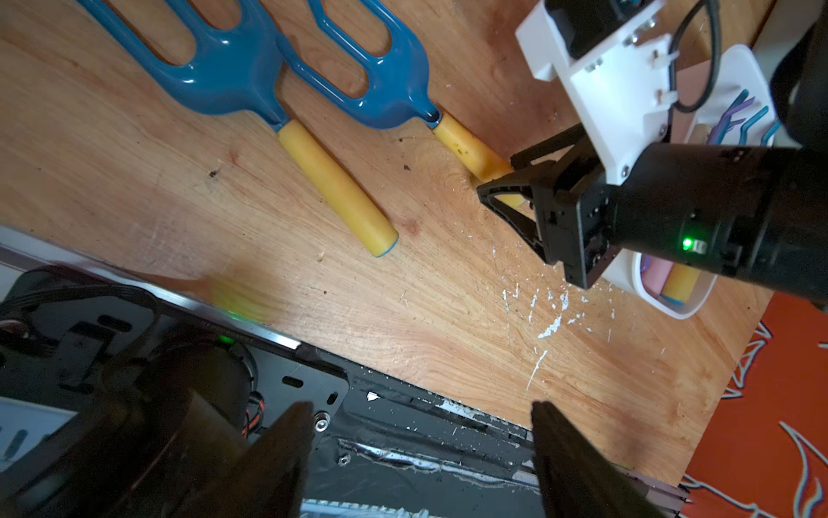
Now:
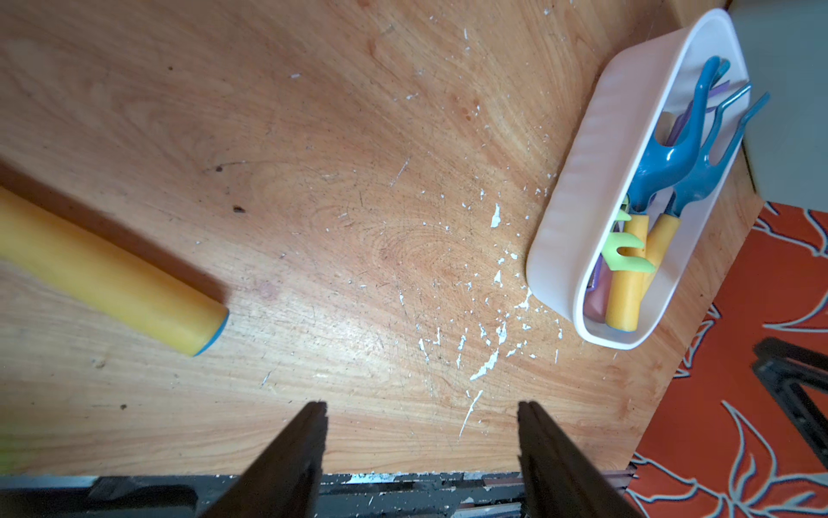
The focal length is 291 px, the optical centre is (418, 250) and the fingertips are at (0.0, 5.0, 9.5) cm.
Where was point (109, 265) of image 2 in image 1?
[350, 187]
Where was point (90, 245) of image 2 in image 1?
[342, 174]
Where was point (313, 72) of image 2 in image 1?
[458, 84]
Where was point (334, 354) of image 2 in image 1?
[446, 287]
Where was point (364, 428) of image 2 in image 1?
[458, 358]
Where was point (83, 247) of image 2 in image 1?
[340, 174]
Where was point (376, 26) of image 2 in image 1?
[496, 56]
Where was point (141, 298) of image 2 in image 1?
[362, 210]
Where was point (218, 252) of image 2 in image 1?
[391, 195]
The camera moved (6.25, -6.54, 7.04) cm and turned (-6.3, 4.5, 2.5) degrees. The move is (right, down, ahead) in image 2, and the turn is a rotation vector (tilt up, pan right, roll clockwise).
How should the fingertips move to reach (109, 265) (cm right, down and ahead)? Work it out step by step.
Match in image 1: (350, 187)
Lens distortion: small
Without the rotation = (350, 187) rotated by (6.3, -4.5, -2.5) degrees = (319, 154)
Parallax in x = 319 − 109 = 210 px
Pixels from centre = 319 − 418 = -99 px
Depth = (focal length × move right − pixels from centre × move ahead) ÷ parallax = (291 × 6.25 − (-99) × 7.04) ÷ 210 = (1818.75 − (-696.96)) ÷ 210 = 2515.71 ÷ 210 = 12.0 cm
Right of the camera = (x − centre x) × depth ÷ focal length = (109 − 418) × 12.0 ÷ 291 = -12.7 cm
Down from the camera = (y − centre y) × depth ÷ focal length = (265 − 250) × 12.0 ÷ 291 = 0.6 cm
From the fingertips = (right, down, depth) − fingertips = (-12.7, 0.6, 12.0) − (0.0, 5.0, 9.5) = (-12.7, -4.4, 2.5) cm
Would the fingertips close on that exact spot? no
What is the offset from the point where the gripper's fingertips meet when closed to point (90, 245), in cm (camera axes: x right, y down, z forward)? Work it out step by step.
Match in image 1: (342, 174)
Lens distortion: small
Without the rotation = (342, 174) rotated by (6.3, -4.5, -2.5) degrees = (310, 140)
Parallax in x = 310 − 90 = 220 px
Pixels from centre = 310 − 418 = -108 px
Depth = (focal length × move right − pixels from centre × move ahead) ÷ parallax = (291 × 6.25 − (-108) × 7.04) ÷ 220 = (1818.75 − (-760.32)) ÷ 220 = 2579.07 ÷ 220 = 11.7 cm
Right of the camera = (x − centre x) × depth ÷ focal length = (90 − 418) × 11.7 ÷ 291 = -13.2 cm
Down from the camera = (y − centre y) × depth ÷ focal length = (245 − 250) × 11.7 ÷ 291 = -0.2 cm
From the fingertips = (right, down, depth) − fingertips = (-13.2, -0.2, 11.7) − (0.0, 5.0, 9.5) = (-13.2, -5.2, 2.2) cm
Would the fingertips close on that exact spot? no
